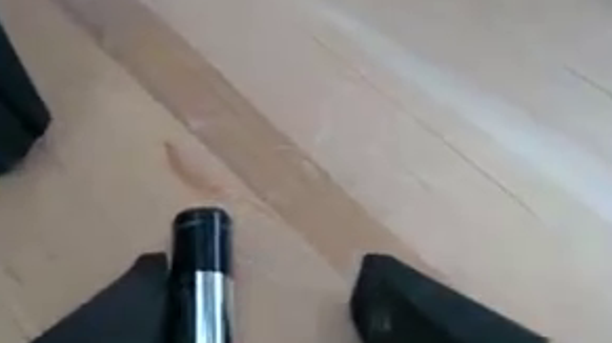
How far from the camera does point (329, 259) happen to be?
0.114m

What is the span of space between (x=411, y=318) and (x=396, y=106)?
53 mm

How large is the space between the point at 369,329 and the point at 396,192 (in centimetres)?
2.7

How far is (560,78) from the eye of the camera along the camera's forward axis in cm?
13.9

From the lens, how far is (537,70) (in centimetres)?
14.0

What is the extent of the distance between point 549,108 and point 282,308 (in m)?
0.064

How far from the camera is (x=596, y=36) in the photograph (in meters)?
0.146

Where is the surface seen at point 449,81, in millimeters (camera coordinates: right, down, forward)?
(27, -17, 137)

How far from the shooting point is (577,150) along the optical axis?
130mm

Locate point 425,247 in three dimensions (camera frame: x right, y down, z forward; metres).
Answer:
(0.019, 0.013, 0.117)

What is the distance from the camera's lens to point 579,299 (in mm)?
114

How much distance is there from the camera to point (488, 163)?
0.416 feet

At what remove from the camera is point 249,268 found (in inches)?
4.40

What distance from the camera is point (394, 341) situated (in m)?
0.096

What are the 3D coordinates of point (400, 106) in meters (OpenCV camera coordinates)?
(0.017, -0.012, 0.133)

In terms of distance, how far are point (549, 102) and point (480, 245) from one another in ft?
0.115
